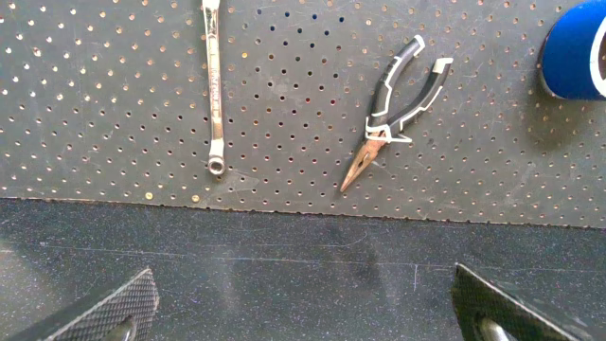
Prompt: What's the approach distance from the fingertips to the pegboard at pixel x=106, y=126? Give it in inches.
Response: Estimated 8.7 in.

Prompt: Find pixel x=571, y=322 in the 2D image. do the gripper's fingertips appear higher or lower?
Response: In the 2D image, the gripper's fingertips appear higher than pixel x=571, y=322.

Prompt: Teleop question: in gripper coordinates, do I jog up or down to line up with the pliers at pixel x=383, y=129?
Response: Go down.

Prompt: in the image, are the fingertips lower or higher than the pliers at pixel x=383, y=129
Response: In the image, the fingertips appear lower than the pliers at pixel x=383, y=129.

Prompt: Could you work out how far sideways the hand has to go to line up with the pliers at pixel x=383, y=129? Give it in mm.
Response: Estimate: 73 mm right.

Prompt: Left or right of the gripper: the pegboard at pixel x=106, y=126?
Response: That's left.

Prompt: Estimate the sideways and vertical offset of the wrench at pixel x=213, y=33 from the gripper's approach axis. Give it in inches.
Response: The gripper should go 3.7 in left and 2.4 in up.

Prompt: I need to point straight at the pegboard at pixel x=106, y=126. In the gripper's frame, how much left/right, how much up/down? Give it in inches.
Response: Shift 8.4 in left and 1.0 in down.

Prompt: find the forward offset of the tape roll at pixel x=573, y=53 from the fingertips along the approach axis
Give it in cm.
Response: I'd say 24.7 cm.

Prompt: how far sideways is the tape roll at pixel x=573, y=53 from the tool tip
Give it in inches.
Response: It comes to 9.5 in right.

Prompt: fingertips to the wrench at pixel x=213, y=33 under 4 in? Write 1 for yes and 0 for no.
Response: 0

